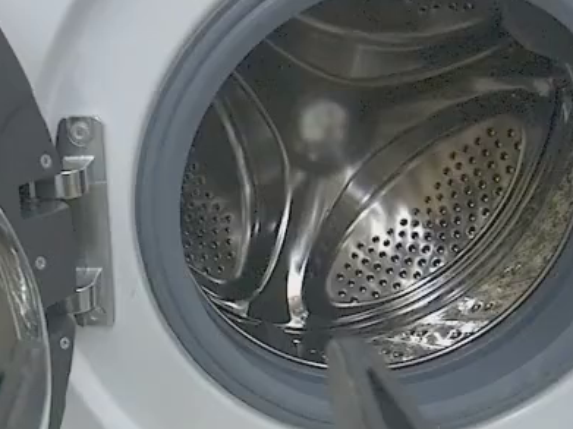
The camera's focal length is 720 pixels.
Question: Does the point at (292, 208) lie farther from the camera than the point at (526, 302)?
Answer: yes

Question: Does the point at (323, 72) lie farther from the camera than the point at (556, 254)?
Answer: yes

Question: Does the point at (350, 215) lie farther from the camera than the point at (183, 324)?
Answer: yes

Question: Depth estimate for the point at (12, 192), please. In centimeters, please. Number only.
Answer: 36.5

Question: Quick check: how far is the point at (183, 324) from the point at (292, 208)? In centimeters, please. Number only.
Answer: 38.4

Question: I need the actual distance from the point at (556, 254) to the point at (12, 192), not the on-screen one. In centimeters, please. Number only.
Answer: 37.0

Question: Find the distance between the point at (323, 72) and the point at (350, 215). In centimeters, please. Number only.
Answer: 16.2

